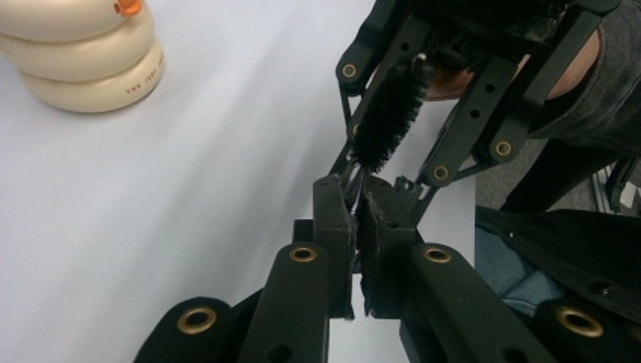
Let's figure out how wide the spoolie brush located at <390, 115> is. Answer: approx. 13 millimeters
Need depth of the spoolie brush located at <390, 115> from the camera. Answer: approx. 93 millimeters
